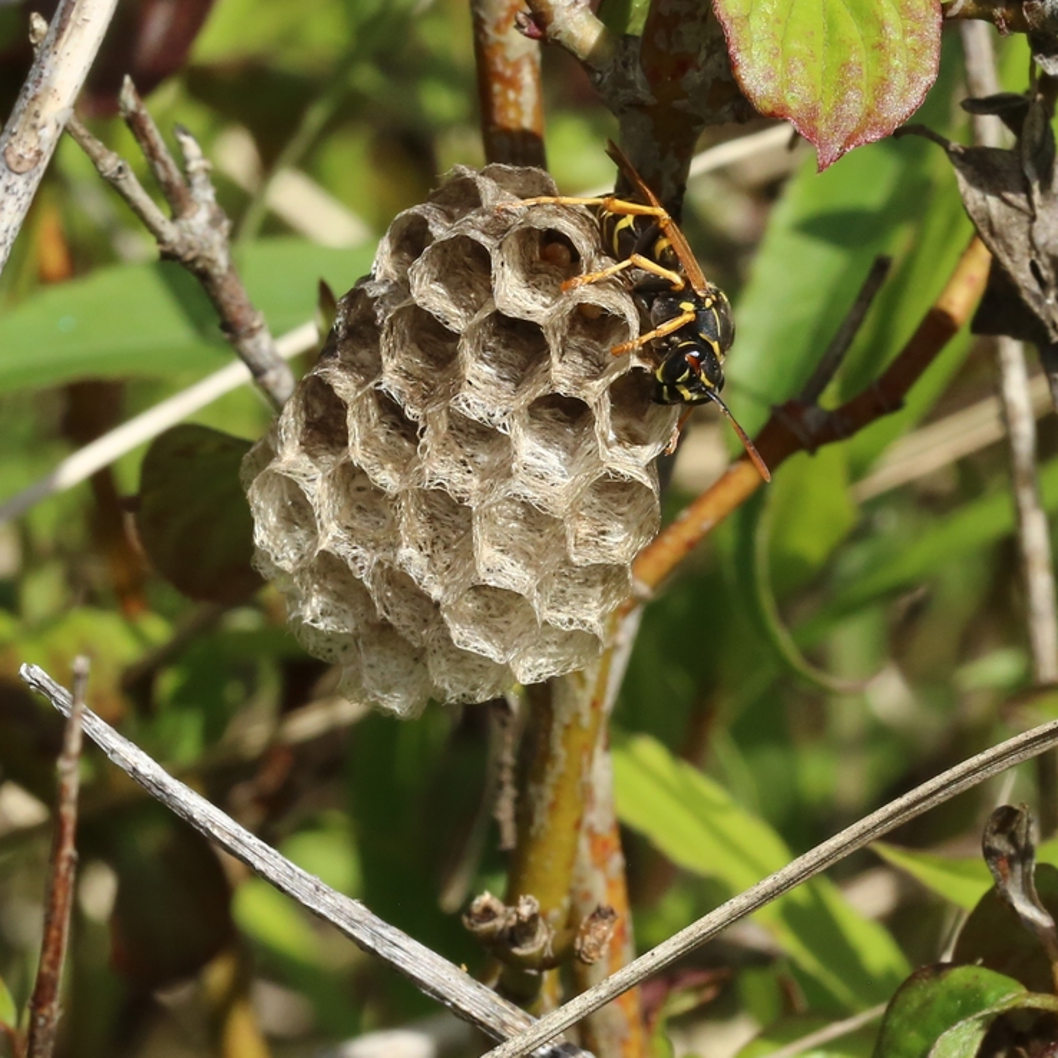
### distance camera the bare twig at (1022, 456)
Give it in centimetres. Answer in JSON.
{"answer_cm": 19.9}

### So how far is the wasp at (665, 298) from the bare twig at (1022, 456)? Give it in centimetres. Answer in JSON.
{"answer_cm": 6.3}

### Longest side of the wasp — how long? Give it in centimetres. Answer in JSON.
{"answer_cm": 2.2}

